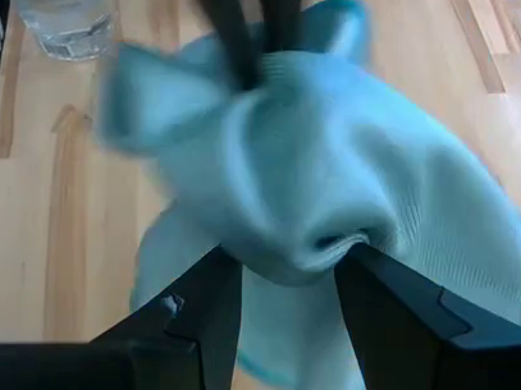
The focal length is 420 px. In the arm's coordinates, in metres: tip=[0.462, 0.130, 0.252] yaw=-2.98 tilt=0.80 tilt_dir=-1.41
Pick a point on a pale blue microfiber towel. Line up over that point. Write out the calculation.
Pale blue microfiber towel: at (309, 166)
Where the gripper would land: (300, 260)
Offset right in the picture: about 0.000 m
Offset up in the picture: about 0.014 m
Picture right, in the arm's axes = (cos(yaw), sin(yaw)) = (cos(-2.98), sin(-2.98)) = (-0.987, -0.161)
Picture up, in the arm's axes = (-sin(yaw), cos(yaw)) = (0.161, -0.987)
Move = offset right * picture right + offset up * picture up = 0.000 * (-0.987, -0.161) + 0.014 * (0.161, -0.987) = (0.002, -0.014) m
Target = tip + move = (0.462, 0.130) + (0.002, -0.014) = (0.464, 0.116) m
Length of the move = sqrt(0.002^2 + (-0.014)^2) = 0.014 m
Lined up to begin with (within 0.02 m)? 0.014 < 0.02, so yes
